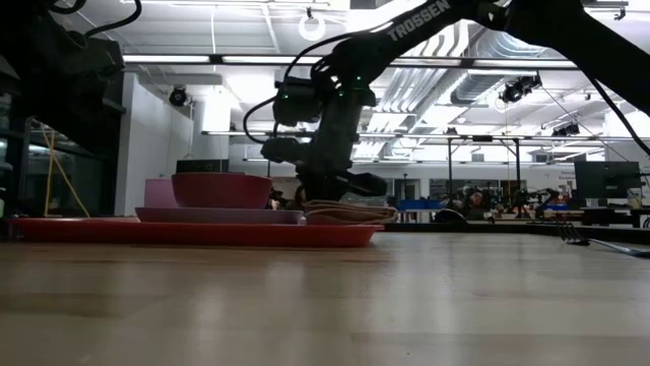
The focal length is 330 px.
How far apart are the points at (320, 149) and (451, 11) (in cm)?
26.1
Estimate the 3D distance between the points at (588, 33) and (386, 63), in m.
0.25
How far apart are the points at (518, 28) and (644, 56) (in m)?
0.14
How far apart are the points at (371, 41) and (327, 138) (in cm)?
15.4
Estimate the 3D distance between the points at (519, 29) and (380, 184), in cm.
28.5
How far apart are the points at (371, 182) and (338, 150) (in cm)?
6.8
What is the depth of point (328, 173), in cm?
48.3
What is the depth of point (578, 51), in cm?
41.7
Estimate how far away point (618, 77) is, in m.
0.40
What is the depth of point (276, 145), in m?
0.42
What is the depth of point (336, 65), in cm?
47.4
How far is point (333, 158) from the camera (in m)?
0.46
